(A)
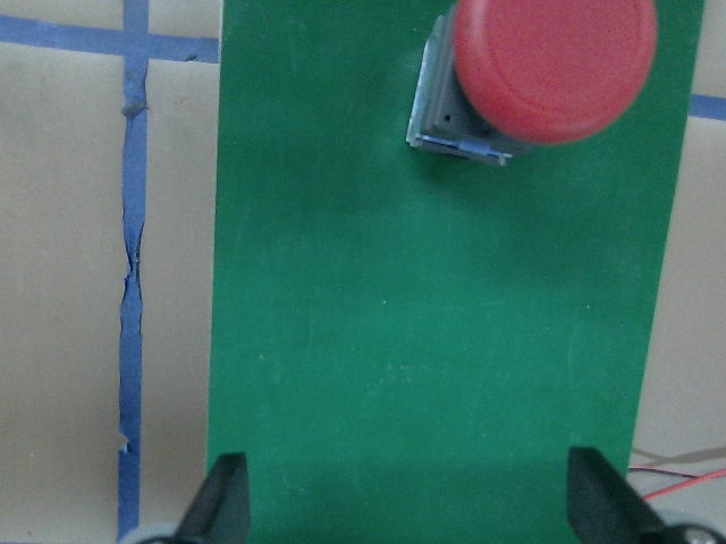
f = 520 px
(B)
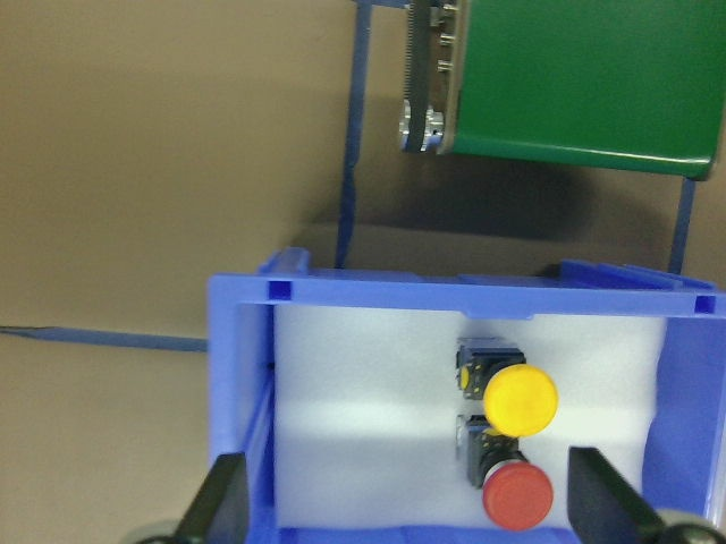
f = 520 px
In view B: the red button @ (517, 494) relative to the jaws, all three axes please 6.7 centimetres right, 6.8 centimetres down and 10.9 centimetres forward, gripper frame.
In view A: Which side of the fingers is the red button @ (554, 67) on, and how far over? 3.0 centimetres right, more or less.
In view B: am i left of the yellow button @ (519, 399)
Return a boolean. True
